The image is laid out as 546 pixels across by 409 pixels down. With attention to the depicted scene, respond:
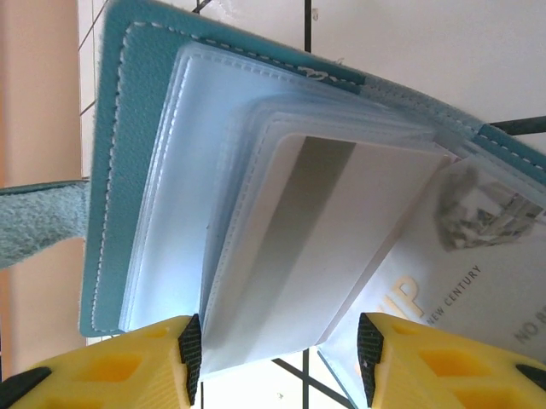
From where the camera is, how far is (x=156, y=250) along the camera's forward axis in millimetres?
85

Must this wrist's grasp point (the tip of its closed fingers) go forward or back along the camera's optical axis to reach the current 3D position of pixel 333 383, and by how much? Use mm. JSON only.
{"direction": "forward", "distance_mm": 42}

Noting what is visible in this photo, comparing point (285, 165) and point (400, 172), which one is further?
point (400, 172)

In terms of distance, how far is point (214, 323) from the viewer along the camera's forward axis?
88 mm

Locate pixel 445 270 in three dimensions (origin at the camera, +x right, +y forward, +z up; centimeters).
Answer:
(4.9, 9.5, -1.8)

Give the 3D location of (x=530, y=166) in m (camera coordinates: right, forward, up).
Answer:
(0.063, 0.081, 0.010)

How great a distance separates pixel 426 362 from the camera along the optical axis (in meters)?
0.07

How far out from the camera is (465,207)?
91mm

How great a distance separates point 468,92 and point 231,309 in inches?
3.49

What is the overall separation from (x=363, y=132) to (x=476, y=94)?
4.4cm

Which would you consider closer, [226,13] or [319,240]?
[319,240]

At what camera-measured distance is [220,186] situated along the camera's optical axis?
0.07m

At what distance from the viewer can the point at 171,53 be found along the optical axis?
0.203ft

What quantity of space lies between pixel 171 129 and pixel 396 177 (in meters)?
0.06

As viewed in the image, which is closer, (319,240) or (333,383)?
(319,240)

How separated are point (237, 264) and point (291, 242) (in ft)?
0.05

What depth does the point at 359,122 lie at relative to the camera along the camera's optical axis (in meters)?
0.07

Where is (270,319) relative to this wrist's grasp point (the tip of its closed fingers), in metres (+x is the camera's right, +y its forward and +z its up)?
(-0.003, 0.008, 0.001)

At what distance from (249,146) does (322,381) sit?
115 mm

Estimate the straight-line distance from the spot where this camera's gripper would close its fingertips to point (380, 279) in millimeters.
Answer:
39

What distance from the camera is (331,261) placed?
0.317 ft

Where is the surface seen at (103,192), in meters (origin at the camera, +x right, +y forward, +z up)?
(-0.037, 0.074, 0.003)

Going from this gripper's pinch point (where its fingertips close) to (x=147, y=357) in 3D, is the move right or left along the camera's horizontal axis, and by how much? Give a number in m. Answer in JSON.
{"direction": "left", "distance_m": 0.028}

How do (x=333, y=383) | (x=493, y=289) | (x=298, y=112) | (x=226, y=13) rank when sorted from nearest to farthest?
(x=298, y=112) < (x=493, y=289) < (x=333, y=383) < (x=226, y=13)

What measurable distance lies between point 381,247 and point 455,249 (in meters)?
0.02

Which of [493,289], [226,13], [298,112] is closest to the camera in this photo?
[298,112]

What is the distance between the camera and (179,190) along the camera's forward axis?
7.9 centimetres
